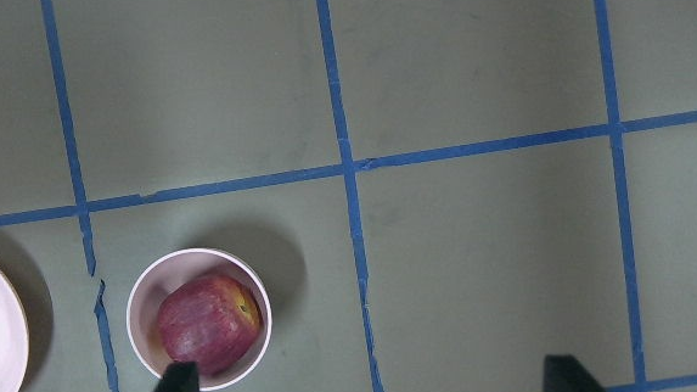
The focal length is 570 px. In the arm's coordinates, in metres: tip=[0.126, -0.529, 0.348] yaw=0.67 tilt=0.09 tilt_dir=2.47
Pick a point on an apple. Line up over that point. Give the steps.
Apple: at (209, 325)
Going straight down, the gripper lands at: (351, 227)
Offset right in the picture ≈ -0.119 m
Offset up in the picture ≈ -0.073 m
Picture right, in the arm's axes = (cos(yaw), sin(yaw)) = (cos(0.67), sin(0.67)) = (0.784, 0.621)
Picture up, in the arm's axes = (-sin(yaw), cos(yaw)) = (-0.621, 0.784)
Move = offset right × picture right + offset up × picture up = -0.119 × (0.784, 0.621) + (-0.073) × (-0.621, 0.784) = (-0.048, -0.131) m
Target = tip + move = (0.126, -0.529) + (-0.048, -0.131) = (0.078, -0.660) m
Distance to move = √((-0.048)² + (-0.131)²) = 0.140 m
Already lined up (within 0.02 m)? 0.140 ≥ 0.02, so no
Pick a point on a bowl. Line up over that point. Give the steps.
Bowl: at (196, 256)
Going straight down, the gripper lands at: (351, 227)
Offset right in the picture ≈ -0.140 m
Offset up in the picture ≈ -0.023 m
Picture right, in the arm's axes = (cos(yaw), sin(yaw)) = (cos(0.67), sin(0.67)) = (0.784, 0.621)
Picture up, in the arm's axes = (-sin(yaw), cos(yaw)) = (-0.621, 0.784)
Move = offset right × picture right + offset up × picture up = -0.140 × (0.784, 0.621) + (-0.023) × (-0.621, 0.784) = (-0.095, -0.105) m
Target = tip + move = (0.126, -0.529) + (-0.095, -0.105) = (0.031, -0.634) m
Distance to move = √((-0.095)² + (-0.105)²) = 0.142 m
Already lined up (within 0.02 m)? 0.142 ≥ 0.02, so no
